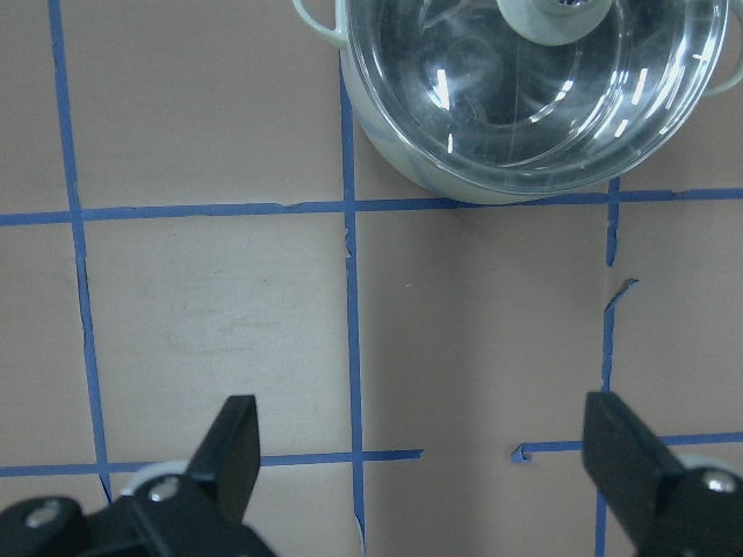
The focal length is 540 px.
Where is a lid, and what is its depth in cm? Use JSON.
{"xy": [517, 115], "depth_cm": 41.2}
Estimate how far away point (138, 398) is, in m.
0.486
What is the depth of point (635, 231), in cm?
49.5
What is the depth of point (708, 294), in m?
0.503
